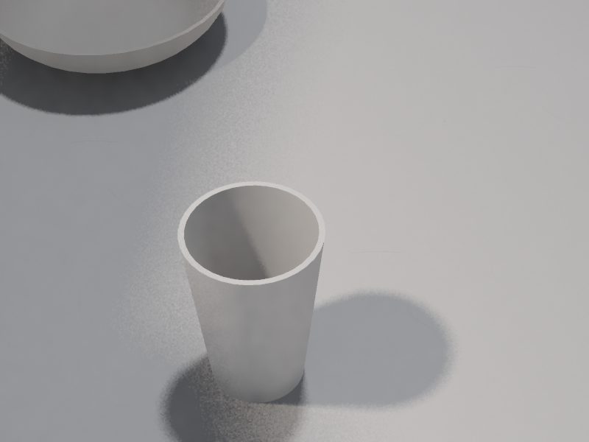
Taking depth into account, what's the distance between the spot at pixel <207, 245> and the spot at pixel <62, 142>?
A. 13 inches
B. 20 inches
C. 9 inches
D. 6 inches
C. 9 inches

Taking depth into account, what's the distance between the spot at pixel <355, 408> and the cup near <254, 312>?
A. 3 inches
B. 4 inches
B. 4 inches

Taking depth into account, what's the distance between the spot at pixel <86, 373> and the spot at pixel <227, 376>?
A. 1 inch
B. 3 inches
C. 2 inches
B. 3 inches

